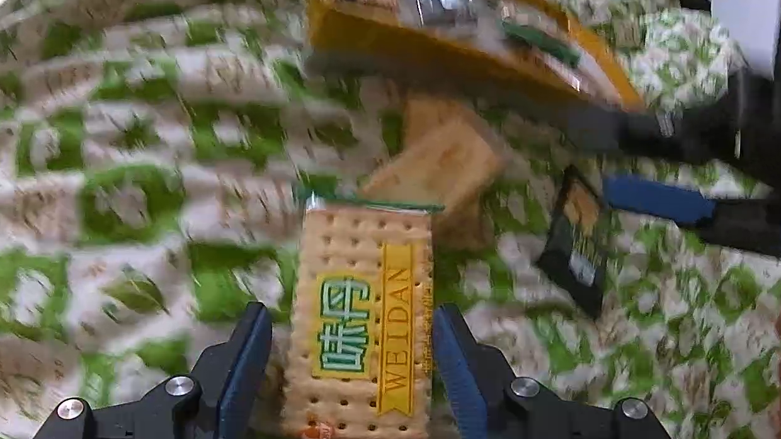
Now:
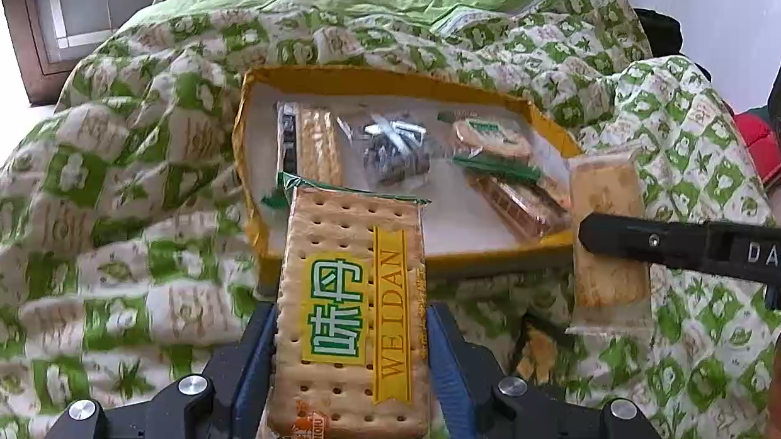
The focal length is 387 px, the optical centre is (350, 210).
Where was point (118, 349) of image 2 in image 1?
[132, 101]
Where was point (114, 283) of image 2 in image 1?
[142, 50]
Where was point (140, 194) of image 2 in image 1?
out of view
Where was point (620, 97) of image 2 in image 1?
[651, 36]
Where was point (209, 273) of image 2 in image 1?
[252, 49]
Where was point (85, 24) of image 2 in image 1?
out of view
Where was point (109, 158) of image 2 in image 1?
out of view
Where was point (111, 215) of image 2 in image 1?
[153, 0]
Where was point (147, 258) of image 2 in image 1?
[185, 32]
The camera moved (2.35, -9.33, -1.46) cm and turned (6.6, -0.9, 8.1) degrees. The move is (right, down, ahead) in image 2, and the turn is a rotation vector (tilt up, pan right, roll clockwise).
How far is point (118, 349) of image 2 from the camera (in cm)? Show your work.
Match in image 1: (132, 101)
Lens distortion: too large to triangulate
Depth by eye ≈ 17.3 cm
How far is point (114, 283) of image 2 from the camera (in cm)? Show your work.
Match in image 1: (142, 50)
Lens distortion: too large to triangulate
Depth by eye ≈ 19.9 cm
